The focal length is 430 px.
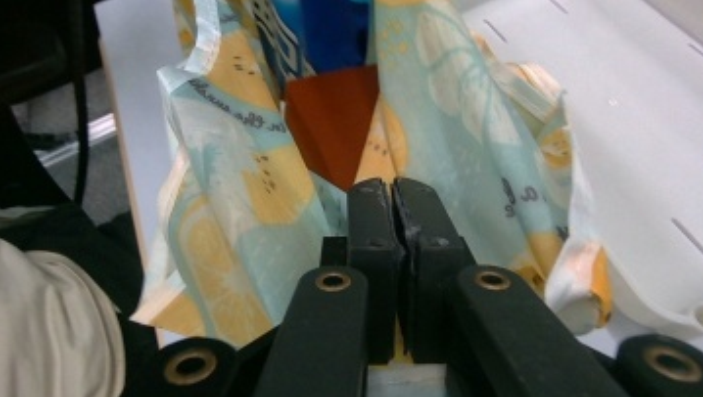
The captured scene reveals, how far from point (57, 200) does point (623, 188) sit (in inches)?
24.54

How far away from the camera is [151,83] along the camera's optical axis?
0.440 meters

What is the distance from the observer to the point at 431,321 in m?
0.083

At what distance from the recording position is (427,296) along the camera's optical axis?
0.081m

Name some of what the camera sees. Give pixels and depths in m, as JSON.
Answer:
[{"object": "white tray", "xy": [655, 151], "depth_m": 0.299}]

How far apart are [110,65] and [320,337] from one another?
0.506 m

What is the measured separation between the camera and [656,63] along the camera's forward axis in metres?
0.335

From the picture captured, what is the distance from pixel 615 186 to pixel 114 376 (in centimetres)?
40.4

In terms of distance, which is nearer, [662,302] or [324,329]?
[324,329]

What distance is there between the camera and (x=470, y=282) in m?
0.073

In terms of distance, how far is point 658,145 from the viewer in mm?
301

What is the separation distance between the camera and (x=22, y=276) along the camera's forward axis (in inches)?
13.61

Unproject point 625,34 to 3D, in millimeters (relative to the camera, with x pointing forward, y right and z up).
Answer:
(355, 234, 140)

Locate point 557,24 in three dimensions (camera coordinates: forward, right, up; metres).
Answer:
(0.373, 0.183, 0.155)

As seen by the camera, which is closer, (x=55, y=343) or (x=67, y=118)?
(x=55, y=343)

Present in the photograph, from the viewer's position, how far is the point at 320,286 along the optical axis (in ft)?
0.238

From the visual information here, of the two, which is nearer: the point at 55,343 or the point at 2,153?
the point at 55,343

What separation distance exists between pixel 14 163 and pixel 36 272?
0.679 ft
